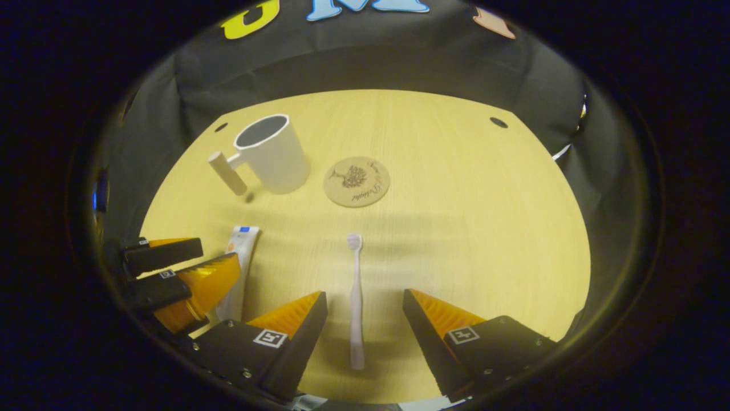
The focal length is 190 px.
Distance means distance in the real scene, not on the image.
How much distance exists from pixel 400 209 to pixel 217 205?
0.830 feet

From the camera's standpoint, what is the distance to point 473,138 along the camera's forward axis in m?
0.26

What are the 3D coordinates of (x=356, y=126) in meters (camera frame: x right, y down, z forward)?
(-0.006, -0.188, 0.283)

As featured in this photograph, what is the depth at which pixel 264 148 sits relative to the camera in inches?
5.68

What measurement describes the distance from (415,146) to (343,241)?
0.19 metres

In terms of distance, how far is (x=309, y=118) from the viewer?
31.7 centimetres

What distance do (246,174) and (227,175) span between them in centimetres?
9.3

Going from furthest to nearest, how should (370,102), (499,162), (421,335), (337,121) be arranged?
(370,102) > (337,121) > (499,162) > (421,335)

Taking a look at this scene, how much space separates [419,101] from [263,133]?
38.5 cm

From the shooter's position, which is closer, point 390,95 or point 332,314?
point 332,314

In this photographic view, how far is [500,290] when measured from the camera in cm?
13.8

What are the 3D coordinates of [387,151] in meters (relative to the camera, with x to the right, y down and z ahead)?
(0.038, -0.113, 0.241)

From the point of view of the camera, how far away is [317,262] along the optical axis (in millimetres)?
169

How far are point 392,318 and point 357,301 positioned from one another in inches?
1.36

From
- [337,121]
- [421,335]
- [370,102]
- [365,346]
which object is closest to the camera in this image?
[421,335]

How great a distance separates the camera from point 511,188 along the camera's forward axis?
0.20 m

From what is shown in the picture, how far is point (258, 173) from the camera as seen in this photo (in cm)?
17.4

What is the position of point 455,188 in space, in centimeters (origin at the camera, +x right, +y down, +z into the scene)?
(11.5, -4.9, 20.2)

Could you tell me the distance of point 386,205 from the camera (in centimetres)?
19.5

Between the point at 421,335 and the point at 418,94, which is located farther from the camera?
the point at 418,94

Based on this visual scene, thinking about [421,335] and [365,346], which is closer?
[421,335]

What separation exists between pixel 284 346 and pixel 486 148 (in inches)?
14.93

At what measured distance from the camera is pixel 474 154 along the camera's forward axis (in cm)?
23.9
